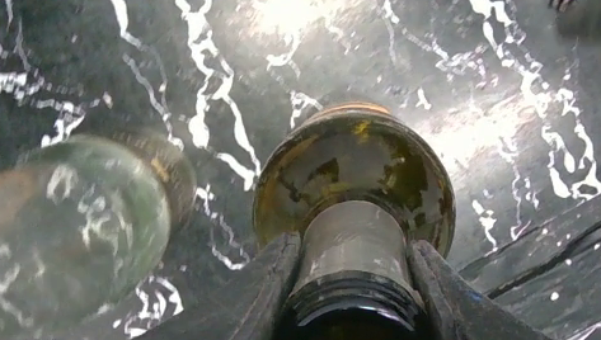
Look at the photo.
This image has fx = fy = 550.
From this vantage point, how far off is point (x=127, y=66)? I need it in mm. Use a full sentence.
The depth of point (x=127, y=66) is 386mm.
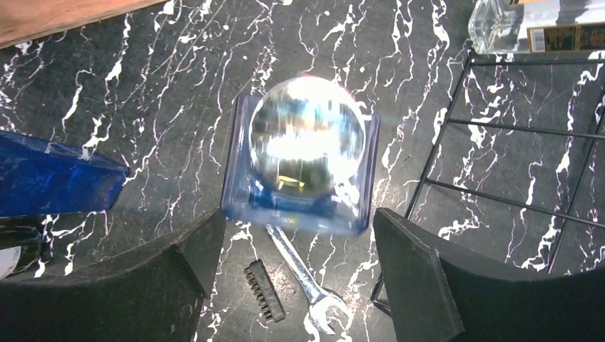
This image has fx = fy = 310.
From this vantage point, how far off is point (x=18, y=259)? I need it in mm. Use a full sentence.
The depth of point (x=18, y=259) is 344mm.
